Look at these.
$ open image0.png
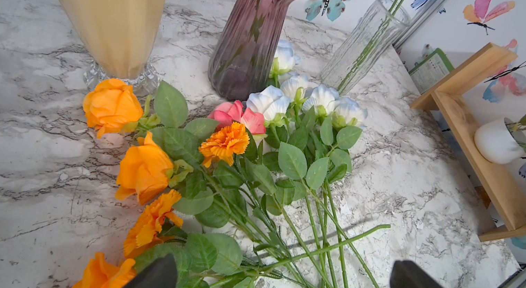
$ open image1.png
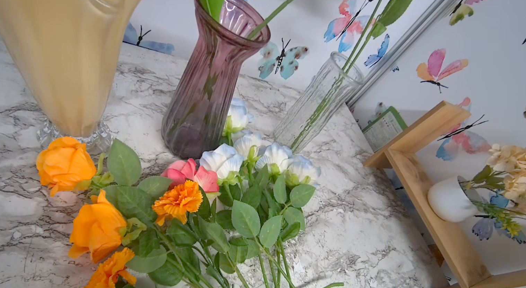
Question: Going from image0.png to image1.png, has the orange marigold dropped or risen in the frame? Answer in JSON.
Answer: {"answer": "dropped"}

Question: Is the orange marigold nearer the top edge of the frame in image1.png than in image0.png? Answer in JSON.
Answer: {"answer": "no"}

